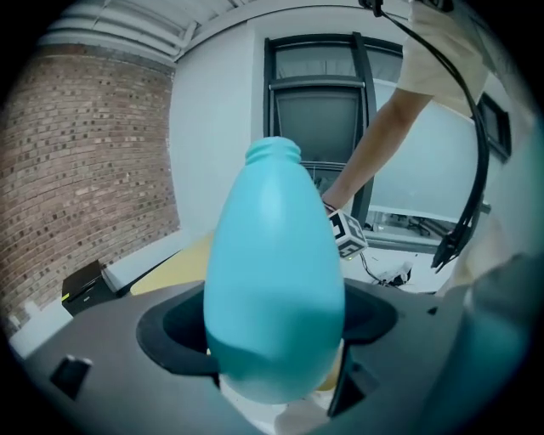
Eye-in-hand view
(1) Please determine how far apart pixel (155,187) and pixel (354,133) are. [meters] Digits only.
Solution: 2.204
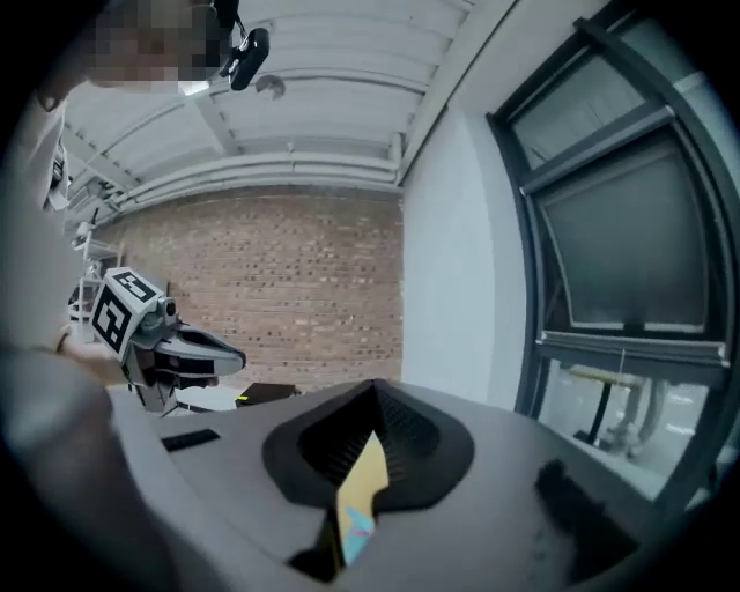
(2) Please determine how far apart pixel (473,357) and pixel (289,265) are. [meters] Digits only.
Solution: 1.661
